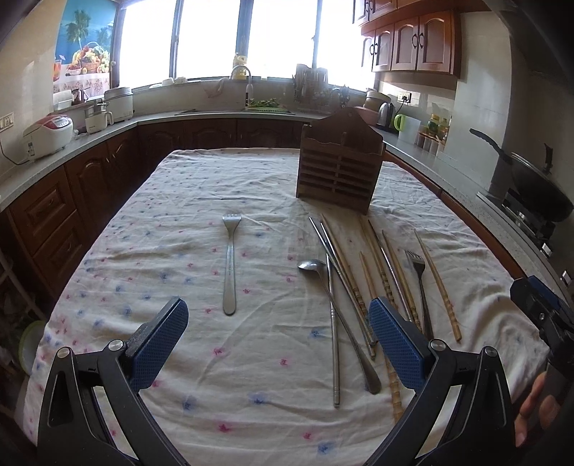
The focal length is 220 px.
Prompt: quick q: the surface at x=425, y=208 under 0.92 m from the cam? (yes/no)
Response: Yes.

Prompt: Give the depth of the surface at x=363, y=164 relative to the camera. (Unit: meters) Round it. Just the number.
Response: 0.34

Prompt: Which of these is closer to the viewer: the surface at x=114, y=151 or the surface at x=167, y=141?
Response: surface at x=114, y=151

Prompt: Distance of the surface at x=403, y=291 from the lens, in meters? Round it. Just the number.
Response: 0.24

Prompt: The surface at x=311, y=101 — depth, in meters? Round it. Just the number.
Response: 1.48

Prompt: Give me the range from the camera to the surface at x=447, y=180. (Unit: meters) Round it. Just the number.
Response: 0.52

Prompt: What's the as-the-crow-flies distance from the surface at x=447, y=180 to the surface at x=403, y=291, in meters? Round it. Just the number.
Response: 0.53

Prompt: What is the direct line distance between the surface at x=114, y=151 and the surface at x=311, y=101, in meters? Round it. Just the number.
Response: 1.42

